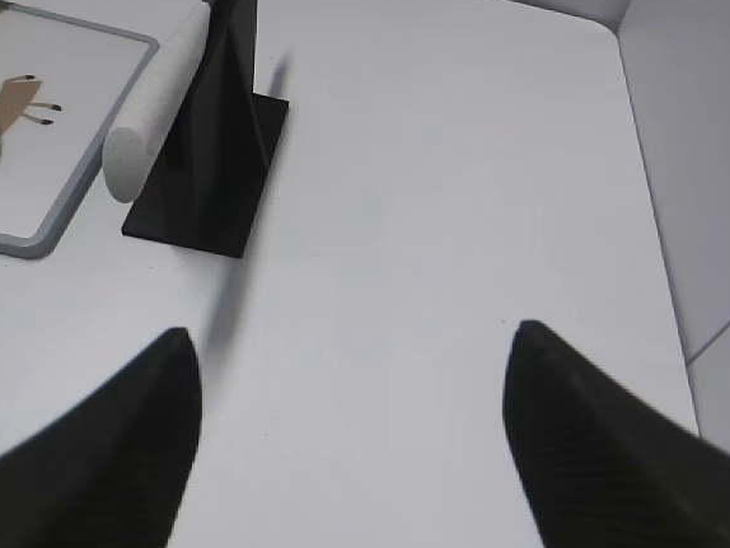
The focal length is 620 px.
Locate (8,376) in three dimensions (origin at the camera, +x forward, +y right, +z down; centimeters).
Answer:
(33.8, -19.0, 5.5)

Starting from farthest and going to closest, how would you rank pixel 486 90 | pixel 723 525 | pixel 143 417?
pixel 486 90 > pixel 143 417 > pixel 723 525

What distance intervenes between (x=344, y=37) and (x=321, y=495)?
15.64 inches

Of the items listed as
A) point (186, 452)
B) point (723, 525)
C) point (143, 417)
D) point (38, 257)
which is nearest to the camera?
point (723, 525)

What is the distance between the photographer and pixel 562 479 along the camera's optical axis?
98mm

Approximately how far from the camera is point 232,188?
43.1cm

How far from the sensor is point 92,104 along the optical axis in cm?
44.8

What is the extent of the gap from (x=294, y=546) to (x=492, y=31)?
49.6 cm

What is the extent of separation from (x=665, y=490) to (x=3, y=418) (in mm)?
340

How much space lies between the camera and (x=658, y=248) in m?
0.480

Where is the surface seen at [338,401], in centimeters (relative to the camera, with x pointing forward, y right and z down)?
(36.4, -1.5, 7.3)

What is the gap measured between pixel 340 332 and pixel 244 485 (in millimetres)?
105

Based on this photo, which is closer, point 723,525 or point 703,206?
point 723,525

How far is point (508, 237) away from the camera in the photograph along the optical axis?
0.458 meters

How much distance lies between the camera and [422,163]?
1.590 feet

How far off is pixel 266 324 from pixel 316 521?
116 mm

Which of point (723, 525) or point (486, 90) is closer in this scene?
point (723, 525)

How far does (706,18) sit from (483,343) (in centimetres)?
31.5

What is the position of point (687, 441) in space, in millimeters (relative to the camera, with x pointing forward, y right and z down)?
(81, 41, 21)

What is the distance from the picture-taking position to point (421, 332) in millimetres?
400

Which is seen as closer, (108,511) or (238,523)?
(108,511)

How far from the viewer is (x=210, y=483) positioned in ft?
1.071

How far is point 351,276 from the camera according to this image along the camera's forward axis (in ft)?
1.355
